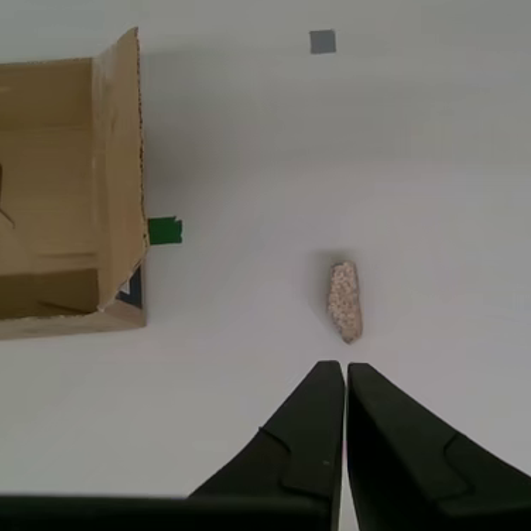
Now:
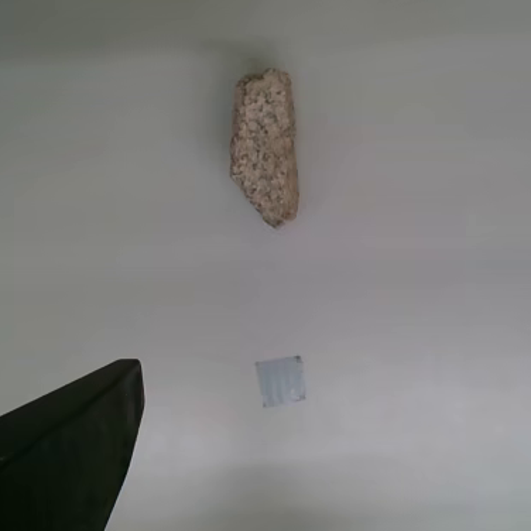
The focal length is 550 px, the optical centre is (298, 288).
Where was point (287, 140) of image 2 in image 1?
[355, 295]
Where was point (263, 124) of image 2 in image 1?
[343, 286]
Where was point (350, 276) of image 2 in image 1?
[394, 374]
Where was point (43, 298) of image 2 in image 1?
[217, 384]
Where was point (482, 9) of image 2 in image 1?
[459, 229]
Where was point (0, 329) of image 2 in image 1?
[192, 402]
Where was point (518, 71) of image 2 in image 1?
[483, 259]
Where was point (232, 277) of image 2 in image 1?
hidden
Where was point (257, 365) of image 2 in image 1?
hidden
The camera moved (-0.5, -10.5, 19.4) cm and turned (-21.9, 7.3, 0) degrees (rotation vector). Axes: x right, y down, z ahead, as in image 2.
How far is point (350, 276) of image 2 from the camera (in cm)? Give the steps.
Match in image 1: (394, 374)
Lens distortion: small
Without the rotation = (394, 374) rotated by (21.9, -7.3, 0) degrees = (323, 161)
Disparity in y = 161 - 276 = -115 px
Pixels from centre = 161 - 288 = -127 px
Depth = (focal length × move down - pixels from centre × move ahead) / disparity = (550 × (-10.5) - (-127) × 19.4) / (-115) = (-5775 - (-2463.8)) / (-115) = -3311.2 / (-115) = 28.8 cm
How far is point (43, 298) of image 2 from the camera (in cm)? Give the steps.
Match in image 1: (217, 384)
Lens distortion: small
Without the rotation = (217, 384) rotated by (21.9, -7.3, 0) degrees = (142, 171)
Disparity in y = 171 - 298 = -127 px
Pixels from centre = 171 - 288 = -117 px
Depth = (focal length × move down - pixels from centre × move ahead) / disparity = (550 × (-10.5) - (-117) × 19.4) / (-127) = (-5775 - (-2269.8)) / (-127) = -3505.2 / (-127) = 27.6 cm
